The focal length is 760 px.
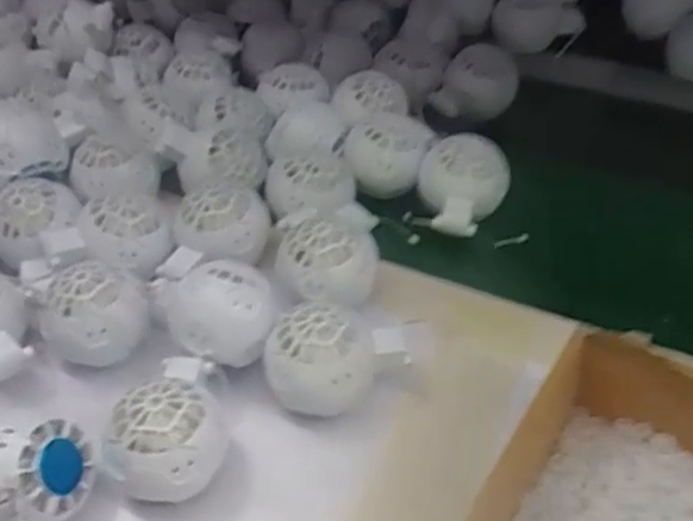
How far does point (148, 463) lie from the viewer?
36.9 cm

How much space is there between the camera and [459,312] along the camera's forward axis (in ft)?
1.563

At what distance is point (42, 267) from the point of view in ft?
1.626

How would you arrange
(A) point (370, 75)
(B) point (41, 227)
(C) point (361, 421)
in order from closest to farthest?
1. (C) point (361, 421)
2. (B) point (41, 227)
3. (A) point (370, 75)

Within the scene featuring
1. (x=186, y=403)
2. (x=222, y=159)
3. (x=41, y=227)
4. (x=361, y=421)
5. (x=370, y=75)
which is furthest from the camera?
(x=370, y=75)

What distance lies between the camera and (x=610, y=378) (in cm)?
40.5

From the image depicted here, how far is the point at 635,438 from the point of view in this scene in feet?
1.332

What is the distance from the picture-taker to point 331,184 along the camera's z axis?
0.533 m

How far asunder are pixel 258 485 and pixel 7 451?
127 mm

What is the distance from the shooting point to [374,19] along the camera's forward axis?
0.722m

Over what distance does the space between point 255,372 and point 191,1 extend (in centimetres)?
43.2

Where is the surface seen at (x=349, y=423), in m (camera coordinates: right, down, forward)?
(0.002, 0.093, 0.433)

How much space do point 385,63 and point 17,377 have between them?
0.394 metres

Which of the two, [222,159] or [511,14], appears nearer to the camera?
[222,159]

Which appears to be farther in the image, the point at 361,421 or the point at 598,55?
the point at 598,55

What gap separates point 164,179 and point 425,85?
23.5cm

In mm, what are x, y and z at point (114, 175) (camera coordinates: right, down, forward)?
(-163, -59, 532)

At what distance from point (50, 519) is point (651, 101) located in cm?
58.5

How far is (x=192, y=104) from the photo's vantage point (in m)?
0.627

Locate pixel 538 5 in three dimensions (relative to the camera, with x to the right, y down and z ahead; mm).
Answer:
(184, -244, 731)

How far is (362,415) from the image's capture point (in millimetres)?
435

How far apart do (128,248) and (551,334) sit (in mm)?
272

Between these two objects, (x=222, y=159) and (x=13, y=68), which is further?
(x=13, y=68)
